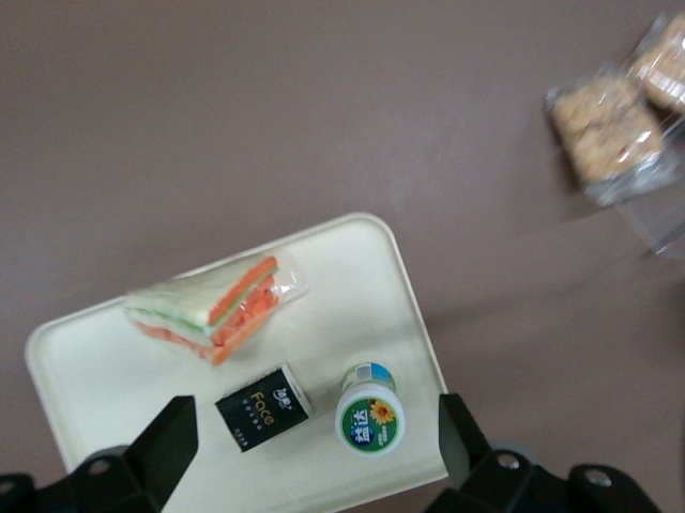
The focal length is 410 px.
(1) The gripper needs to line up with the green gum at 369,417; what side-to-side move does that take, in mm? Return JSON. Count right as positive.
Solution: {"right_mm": 26}
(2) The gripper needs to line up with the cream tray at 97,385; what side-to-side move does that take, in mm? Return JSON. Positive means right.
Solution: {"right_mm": -243}
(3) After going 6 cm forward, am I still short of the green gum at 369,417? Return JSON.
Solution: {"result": true}
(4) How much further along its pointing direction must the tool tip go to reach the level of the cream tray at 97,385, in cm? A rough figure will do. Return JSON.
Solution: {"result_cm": 24}
